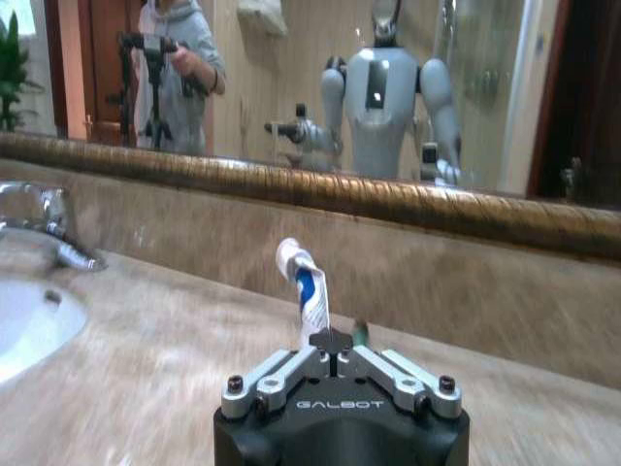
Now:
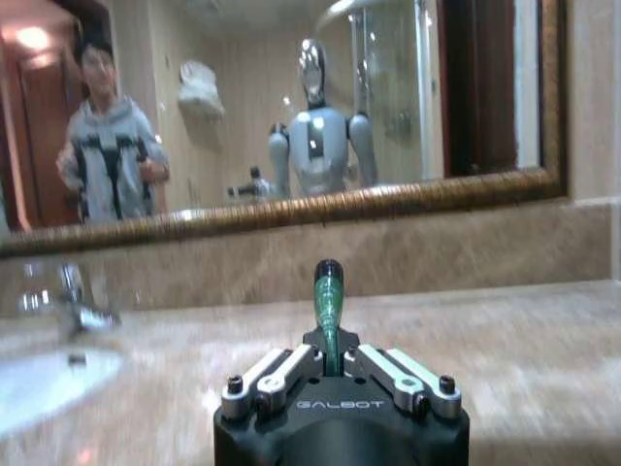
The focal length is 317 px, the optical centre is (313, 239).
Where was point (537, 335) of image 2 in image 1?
out of view
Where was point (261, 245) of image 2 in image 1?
[271, 221]
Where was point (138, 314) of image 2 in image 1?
[127, 261]
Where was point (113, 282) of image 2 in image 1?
[105, 215]
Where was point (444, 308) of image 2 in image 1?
[513, 404]
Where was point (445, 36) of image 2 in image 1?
out of view
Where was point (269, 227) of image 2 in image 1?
[283, 202]
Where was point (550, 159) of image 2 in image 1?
out of view
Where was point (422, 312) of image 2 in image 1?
[476, 401]
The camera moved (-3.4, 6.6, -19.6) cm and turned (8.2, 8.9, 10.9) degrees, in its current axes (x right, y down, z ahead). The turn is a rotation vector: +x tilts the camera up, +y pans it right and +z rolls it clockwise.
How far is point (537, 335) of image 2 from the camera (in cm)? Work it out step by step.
Match in image 1: out of view, so can't triangulate
Depth: about 45.2 cm
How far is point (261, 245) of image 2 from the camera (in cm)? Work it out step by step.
Match in image 1: (271, 221)
Lens distortion: small
Corrected for the turn = (271, 221) rotated by (-8.2, -8.9, -10.9) degrees = (221, 280)
Parallax in x = 221 - 261 = -40 px
Pixels from centre = 221 - 313 = -92 px
Depth = (focal length * move right - pixels from centre * move ahead) / parallax = (317 * (-3.4) - (-92) * (-19.6)) / (-40) = (-1077.8 - 1803.2) / (-40) = -2881 / (-40) = 72.0 cm
